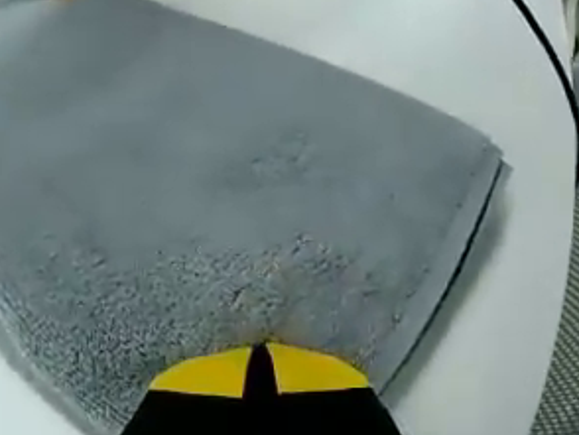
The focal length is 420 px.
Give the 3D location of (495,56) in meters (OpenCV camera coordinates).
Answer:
(0.143, -0.106, 0.247)

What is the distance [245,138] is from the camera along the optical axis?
15.8cm

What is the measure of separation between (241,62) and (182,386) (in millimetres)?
149

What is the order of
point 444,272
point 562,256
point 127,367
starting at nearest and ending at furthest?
point 127,367
point 444,272
point 562,256

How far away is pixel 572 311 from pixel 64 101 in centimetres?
24.0

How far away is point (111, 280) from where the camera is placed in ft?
0.39

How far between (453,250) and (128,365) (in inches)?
4.20

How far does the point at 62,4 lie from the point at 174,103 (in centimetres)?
14.1

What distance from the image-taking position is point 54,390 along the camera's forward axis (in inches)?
3.95

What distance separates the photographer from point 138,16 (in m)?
0.21

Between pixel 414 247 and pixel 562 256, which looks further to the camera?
pixel 562 256

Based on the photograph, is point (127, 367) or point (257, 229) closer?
point (127, 367)

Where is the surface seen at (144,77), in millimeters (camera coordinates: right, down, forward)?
(-67, -63, 177)

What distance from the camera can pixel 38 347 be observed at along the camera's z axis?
0.340 feet

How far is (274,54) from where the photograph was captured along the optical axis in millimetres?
191

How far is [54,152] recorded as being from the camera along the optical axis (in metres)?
0.15

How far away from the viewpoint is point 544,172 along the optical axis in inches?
7.32

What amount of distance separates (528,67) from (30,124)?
0.30 meters

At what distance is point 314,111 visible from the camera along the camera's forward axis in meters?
0.17

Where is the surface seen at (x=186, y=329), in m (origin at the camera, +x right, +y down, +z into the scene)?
(-0.029, 0.033, 0.114)

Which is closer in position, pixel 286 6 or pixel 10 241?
pixel 10 241

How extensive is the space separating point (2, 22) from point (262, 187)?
0.716ft

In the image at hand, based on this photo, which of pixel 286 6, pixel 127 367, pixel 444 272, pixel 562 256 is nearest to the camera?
pixel 127 367
